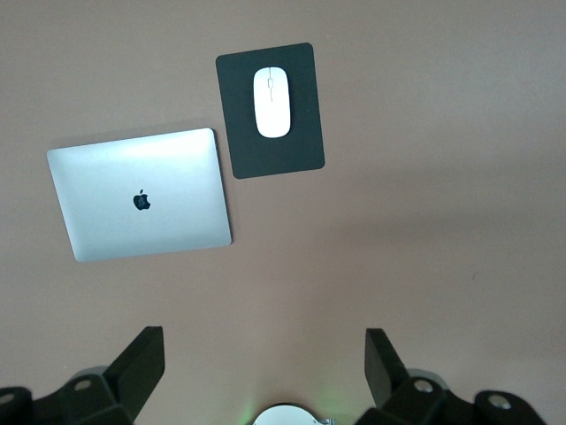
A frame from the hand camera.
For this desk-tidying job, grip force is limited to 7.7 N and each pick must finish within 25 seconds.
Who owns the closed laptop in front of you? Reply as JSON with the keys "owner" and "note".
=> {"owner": null, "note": "The photo can't show who owns the laptop."}
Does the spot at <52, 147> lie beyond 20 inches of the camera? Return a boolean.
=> true
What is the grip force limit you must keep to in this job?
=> The grip force limit is 7.7 N.
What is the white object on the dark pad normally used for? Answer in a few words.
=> Controlling a computer's pointer
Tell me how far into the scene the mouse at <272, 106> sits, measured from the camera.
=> 22.4 inches
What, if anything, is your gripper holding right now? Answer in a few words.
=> Nothing
